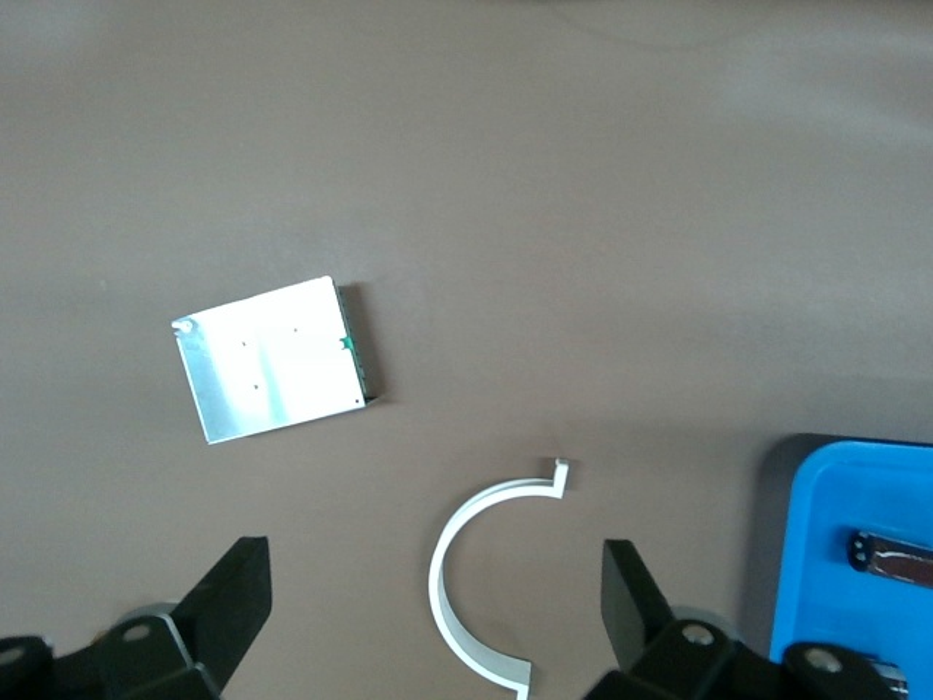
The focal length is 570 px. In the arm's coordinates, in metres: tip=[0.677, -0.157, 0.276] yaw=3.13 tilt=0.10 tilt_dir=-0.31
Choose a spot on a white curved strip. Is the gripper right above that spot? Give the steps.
White curved strip: at (497, 667)
Going straight down, the gripper lands at: (494, 414)
Gap right in the picture ≈ 0.000 m
Gap up in the picture ≈ -0.200 m
Picture right, in the arm's axes = (cos(yaw), sin(yaw)) = (cos(3.13), sin(3.13)) = (-1.000, 0.012)
Picture up, in the arm's axes = (-sin(yaw), cos(yaw)) = (-0.012, -1.000)
Move = gap right · picture right + gap up · picture up = 0.000 · (-1.000, 0.012) + (-0.200) · (-0.012, -1.000) = (0.002, 0.200) m
New position = tip + move = (0.677, -0.157) + (0.002, 0.200) = (0.679, 0.043) m
Length of the move = √(0.002² + 0.200²) = 0.200 m
Lined up (within 0.02 m)? 0.200 ≥ 0.02, so no
